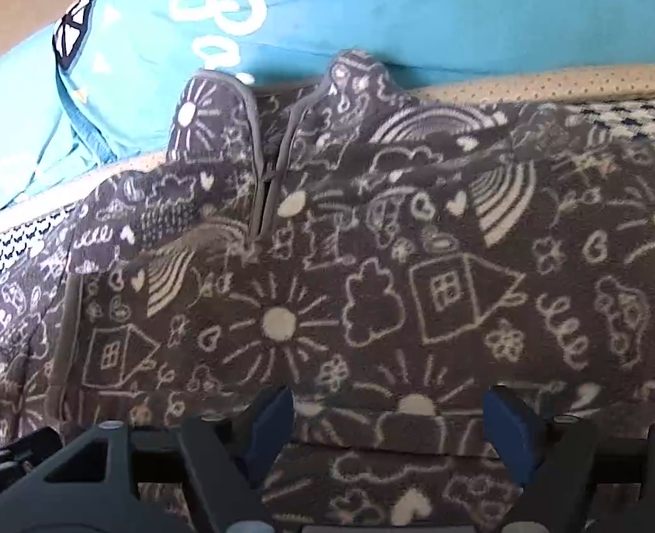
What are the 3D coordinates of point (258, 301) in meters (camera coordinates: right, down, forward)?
(-0.033, 0.016, 0.223)

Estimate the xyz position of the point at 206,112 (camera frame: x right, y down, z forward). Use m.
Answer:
(-0.079, -0.097, 0.281)

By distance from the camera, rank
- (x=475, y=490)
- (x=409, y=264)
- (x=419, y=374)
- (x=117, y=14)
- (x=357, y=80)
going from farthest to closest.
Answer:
(x=117, y=14), (x=357, y=80), (x=409, y=264), (x=419, y=374), (x=475, y=490)

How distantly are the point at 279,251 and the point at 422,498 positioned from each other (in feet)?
0.46

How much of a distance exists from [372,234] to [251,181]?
0.332 ft

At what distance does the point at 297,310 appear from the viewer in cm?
21.8

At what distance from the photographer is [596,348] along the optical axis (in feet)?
0.46

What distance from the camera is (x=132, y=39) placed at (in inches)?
13.94

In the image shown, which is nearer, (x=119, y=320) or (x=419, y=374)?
(x=419, y=374)

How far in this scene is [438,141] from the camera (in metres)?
0.27

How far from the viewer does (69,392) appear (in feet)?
0.67

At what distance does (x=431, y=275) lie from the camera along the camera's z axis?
0.20m

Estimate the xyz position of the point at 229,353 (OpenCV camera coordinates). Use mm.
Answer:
(-46, 39, 210)

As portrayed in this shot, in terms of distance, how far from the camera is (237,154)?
0.940ft

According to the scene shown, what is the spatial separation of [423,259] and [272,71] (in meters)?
0.23

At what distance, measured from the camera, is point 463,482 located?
0.14 m

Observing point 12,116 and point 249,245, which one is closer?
point 249,245

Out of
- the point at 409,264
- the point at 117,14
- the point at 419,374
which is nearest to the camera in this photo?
the point at 419,374

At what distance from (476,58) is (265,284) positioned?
23.6cm

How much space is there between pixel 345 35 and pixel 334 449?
29.4 cm

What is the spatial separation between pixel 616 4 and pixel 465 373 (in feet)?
1.03

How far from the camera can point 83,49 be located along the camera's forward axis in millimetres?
364

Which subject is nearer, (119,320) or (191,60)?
(119,320)
